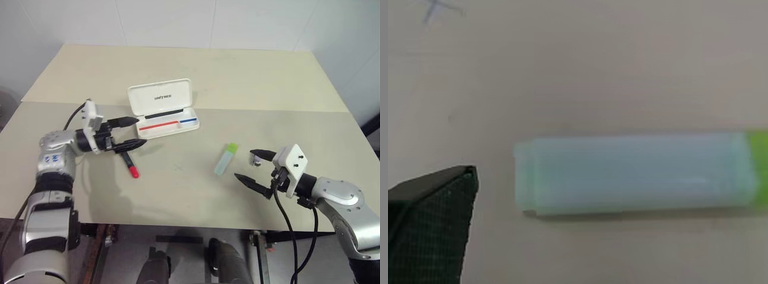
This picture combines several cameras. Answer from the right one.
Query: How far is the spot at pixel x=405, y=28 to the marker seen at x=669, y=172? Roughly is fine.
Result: Around 5 inches
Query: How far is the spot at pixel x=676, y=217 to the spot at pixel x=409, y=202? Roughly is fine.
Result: Around 4 inches
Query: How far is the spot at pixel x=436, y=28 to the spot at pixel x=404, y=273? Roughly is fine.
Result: Around 6 inches
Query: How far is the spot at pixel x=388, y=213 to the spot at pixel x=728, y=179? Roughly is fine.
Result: Around 5 inches
